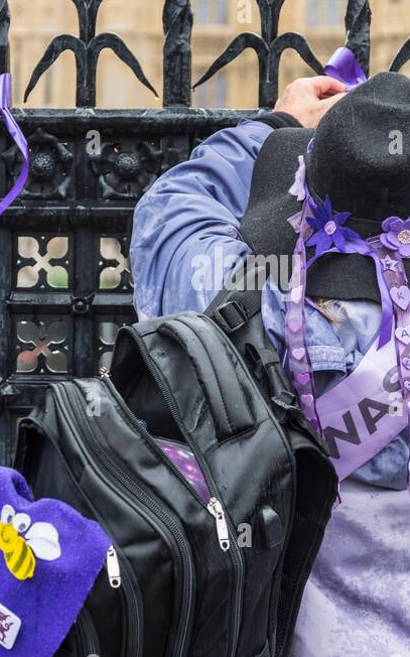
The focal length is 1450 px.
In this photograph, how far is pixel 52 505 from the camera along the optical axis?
2175 mm

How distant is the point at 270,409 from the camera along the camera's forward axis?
7.49 ft

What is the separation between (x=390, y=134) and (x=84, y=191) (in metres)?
1.23

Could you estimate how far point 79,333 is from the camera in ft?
11.4

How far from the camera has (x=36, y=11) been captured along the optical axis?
5555 centimetres

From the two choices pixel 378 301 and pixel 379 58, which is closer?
pixel 378 301

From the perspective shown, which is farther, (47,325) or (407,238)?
(47,325)

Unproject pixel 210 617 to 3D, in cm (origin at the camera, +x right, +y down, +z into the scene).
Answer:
(1, 44, 220)

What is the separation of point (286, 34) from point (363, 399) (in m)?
1.36

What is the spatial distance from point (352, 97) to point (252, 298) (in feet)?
1.24

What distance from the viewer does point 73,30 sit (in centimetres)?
4844

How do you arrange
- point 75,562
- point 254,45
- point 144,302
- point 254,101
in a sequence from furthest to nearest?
1. point 254,101
2. point 254,45
3. point 144,302
4. point 75,562

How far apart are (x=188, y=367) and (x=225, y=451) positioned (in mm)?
150

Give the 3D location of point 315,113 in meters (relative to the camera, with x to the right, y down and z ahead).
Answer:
(0.22, -0.43, 2.86)

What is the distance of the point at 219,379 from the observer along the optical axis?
225 cm

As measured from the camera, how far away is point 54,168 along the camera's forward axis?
11.4ft

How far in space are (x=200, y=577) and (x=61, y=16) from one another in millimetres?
55459

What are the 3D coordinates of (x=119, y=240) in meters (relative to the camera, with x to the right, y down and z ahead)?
(-0.20, -0.21, 3.47)

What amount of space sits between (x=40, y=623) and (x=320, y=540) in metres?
0.50

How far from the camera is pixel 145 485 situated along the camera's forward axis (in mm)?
2188

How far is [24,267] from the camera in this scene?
3.56m

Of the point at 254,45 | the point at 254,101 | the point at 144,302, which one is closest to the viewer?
the point at 144,302

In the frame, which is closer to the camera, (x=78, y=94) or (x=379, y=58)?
(x=78, y=94)
